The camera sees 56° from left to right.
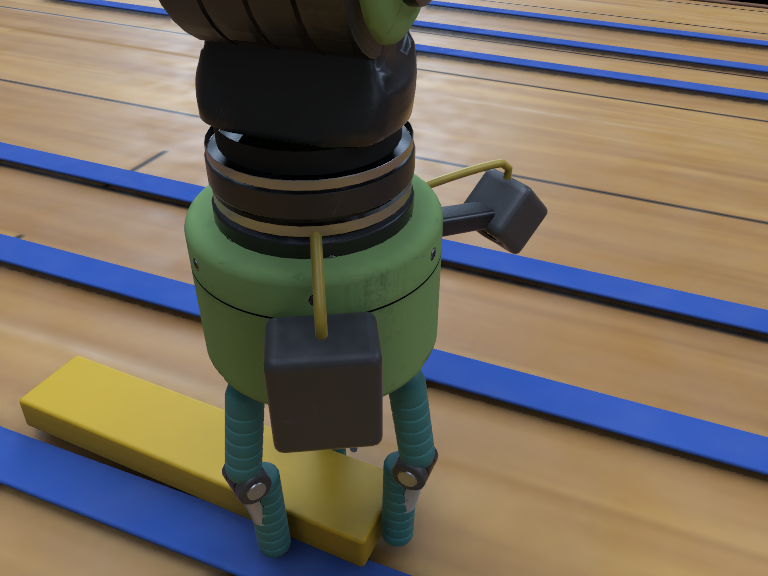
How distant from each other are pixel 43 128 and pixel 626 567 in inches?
25.85

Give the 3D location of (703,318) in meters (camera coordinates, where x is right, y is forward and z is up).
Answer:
(0.207, 0.469, -0.020)

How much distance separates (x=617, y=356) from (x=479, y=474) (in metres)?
0.136

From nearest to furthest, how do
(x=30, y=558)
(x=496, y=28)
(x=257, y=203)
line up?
(x=257, y=203) < (x=30, y=558) < (x=496, y=28)

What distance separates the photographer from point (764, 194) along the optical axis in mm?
646

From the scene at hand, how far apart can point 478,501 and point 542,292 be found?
0.194 m

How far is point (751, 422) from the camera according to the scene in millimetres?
397

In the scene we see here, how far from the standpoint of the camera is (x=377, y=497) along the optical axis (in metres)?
0.312

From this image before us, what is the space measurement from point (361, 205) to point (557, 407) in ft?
0.760

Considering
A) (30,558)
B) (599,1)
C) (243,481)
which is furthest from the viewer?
(599,1)

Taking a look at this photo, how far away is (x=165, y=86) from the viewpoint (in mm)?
832

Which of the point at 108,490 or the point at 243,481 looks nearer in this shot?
the point at 243,481

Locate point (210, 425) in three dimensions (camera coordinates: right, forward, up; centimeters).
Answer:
(-8.3, 34.5, -6.6)

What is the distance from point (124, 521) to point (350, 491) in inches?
3.98

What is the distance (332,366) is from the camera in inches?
7.51

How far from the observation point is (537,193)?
63.0 centimetres

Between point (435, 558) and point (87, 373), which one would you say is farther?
point (87, 373)

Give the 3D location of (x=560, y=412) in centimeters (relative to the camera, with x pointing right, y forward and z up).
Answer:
(9.5, 38.8, -6.7)

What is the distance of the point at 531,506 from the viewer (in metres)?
0.343

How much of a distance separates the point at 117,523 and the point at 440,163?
1.491 feet

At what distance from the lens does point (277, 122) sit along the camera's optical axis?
7.72 inches

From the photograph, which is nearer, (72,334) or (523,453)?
(523,453)

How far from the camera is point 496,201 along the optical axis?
288 millimetres
